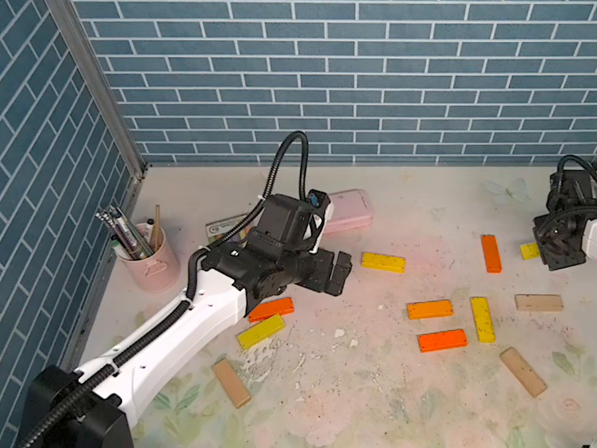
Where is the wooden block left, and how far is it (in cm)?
(235, 390), 87.7 cm
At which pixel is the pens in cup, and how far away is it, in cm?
(133, 243), 94.3 cm
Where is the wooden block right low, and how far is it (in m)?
(531, 382), 0.884 m
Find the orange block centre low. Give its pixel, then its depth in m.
(446, 338), 0.945 m
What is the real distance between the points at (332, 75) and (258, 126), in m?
0.235
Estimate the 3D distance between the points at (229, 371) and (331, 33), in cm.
68.7
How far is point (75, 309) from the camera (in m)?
1.014
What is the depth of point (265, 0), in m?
0.942
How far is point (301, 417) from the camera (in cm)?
85.2
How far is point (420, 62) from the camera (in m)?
1.043
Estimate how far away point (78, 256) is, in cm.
100.8
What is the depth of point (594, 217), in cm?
68.6
